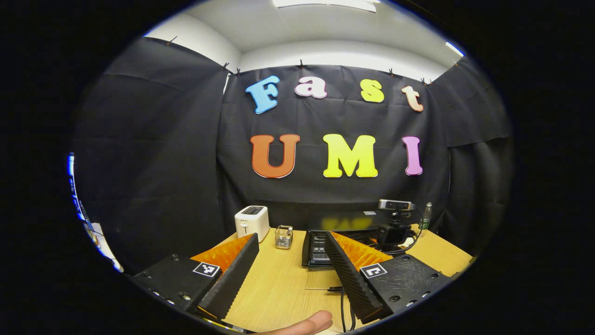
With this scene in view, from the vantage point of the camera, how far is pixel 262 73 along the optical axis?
958 mm

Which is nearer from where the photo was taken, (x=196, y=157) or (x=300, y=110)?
(x=196, y=157)

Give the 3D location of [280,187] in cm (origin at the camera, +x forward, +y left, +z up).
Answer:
(85.3, 9.0, -11.2)

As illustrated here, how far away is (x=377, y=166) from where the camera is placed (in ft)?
2.643

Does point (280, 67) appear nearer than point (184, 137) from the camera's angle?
No

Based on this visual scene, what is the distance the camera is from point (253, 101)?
95.5 centimetres

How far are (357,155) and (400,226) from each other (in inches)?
23.04

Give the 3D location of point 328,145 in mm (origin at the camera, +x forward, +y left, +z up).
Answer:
(856, -195, 168)

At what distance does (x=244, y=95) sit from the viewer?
96.1cm

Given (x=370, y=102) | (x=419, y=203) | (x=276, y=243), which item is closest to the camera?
(x=276, y=243)

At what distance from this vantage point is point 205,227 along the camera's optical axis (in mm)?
734

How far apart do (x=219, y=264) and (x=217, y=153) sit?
0.964 metres

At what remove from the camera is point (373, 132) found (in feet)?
2.732

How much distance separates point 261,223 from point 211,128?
72.5 cm

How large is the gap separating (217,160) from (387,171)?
3.586 feet

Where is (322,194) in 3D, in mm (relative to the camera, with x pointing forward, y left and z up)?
(813, -153, -155)

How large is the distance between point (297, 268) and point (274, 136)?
819 millimetres

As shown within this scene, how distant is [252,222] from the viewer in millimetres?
568

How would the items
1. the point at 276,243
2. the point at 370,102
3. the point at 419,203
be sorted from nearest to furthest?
the point at 276,243 → the point at 419,203 → the point at 370,102

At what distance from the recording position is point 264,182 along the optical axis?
34.26 inches

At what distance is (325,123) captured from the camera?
878 mm

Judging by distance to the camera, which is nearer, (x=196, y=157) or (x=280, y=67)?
(x=196, y=157)

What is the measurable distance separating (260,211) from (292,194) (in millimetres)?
244
